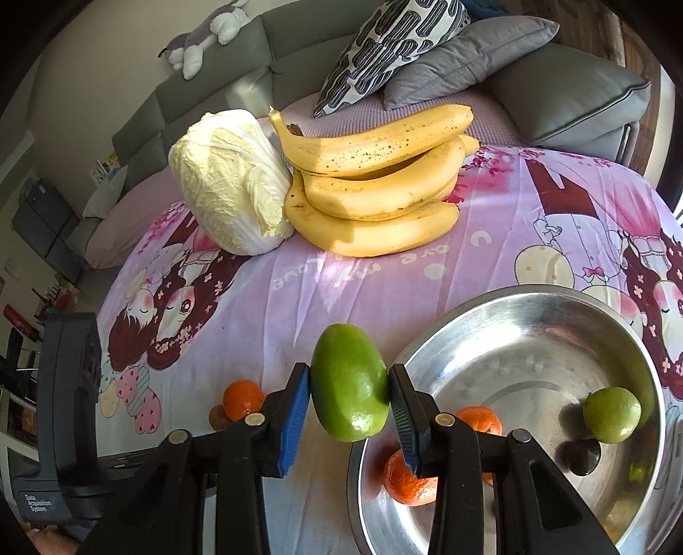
Which is more close to camera, the spot at (457, 169) or the shiny metal bowl at (529, 299)?
Answer:
the shiny metal bowl at (529, 299)
What depth would a depth sensor at the camera report for the pink cartoon cloth at (384, 290) in centimeters?
Answer:
~21.9cm
Compute the depth of the pale cabbage at (230, 179) in camera coordinates. (Unit: centimeters)
Answer:
~18.5cm
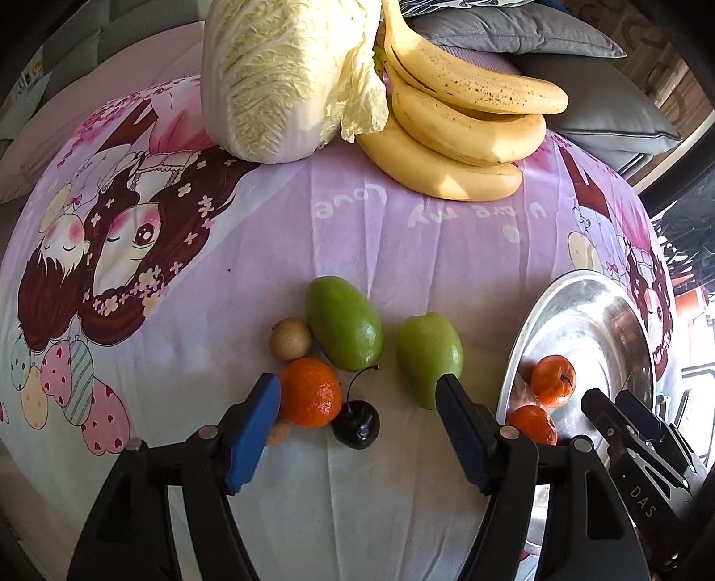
What depth would a depth sensor at the camera report for the dark cherry at (356, 423) in centimeters?
Answer:
~13.5cm
Compute the depth of the spot at (401, 476) in camera coordinates. (Unit: centimeters)
Answer:
~14.2cm
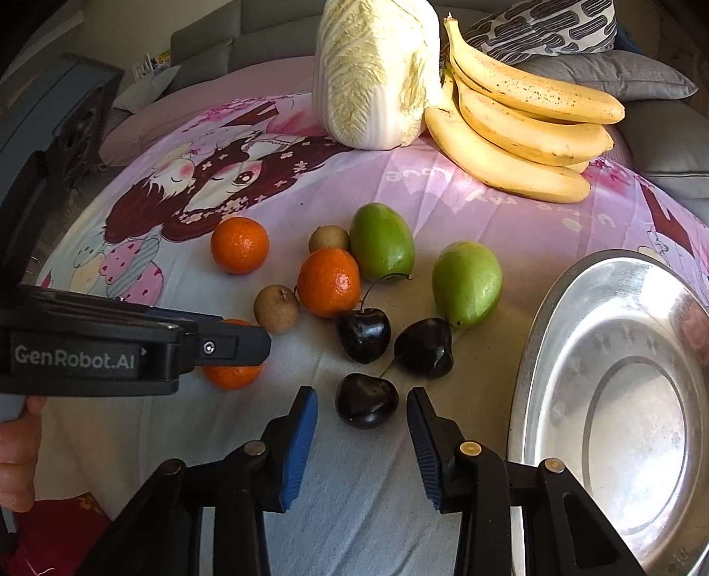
What depth would a depth sensor at the camera report for the spot at (202, 340) in centimeters?
Answer:
~9.5cm
Compute the depth of the cherry at (367, 400) in camera coordinates. (Unit: centimeters)
Answer:
~11.3cm
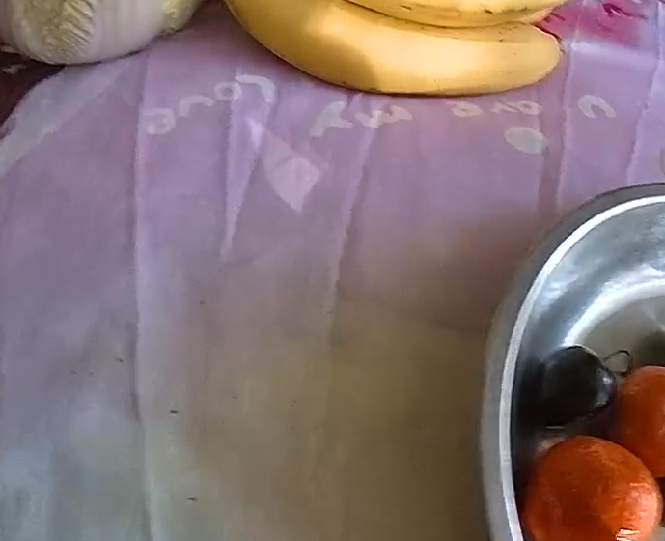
What depth would a depth sensor at the camera report for the spot at (548, 510) in centimeters?
Answer:
~14.2cm
Compute the depth of the counter at (134, 351) in camera coordinates. (Unit: centimeters)
Answer:
~18.0cm
